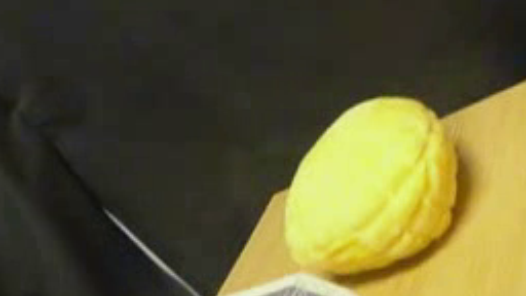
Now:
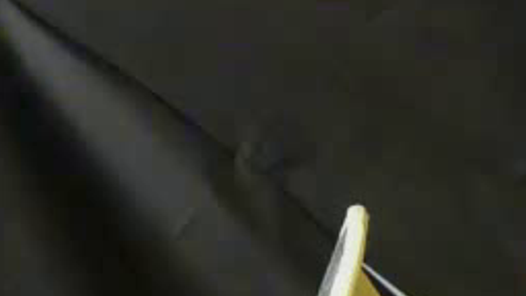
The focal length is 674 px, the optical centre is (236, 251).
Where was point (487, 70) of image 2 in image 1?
[227, 54]
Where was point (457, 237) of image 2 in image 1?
[199, 202]
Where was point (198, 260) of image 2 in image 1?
out of view
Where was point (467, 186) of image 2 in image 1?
[205, 156]
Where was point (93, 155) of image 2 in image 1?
out of view
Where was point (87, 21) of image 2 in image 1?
out of view
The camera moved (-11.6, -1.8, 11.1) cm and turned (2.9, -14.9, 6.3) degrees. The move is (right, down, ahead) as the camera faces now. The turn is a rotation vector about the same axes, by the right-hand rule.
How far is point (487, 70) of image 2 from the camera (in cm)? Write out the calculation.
In image 1: (227, 54)
Lens distortion: too large to triangulate
Depth by eye: about 72.9 cm
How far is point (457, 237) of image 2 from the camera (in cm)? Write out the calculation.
In image 1: (199, 202)
Lens distortion: too large to triangulate
Depth by eye: about 95.7 cm
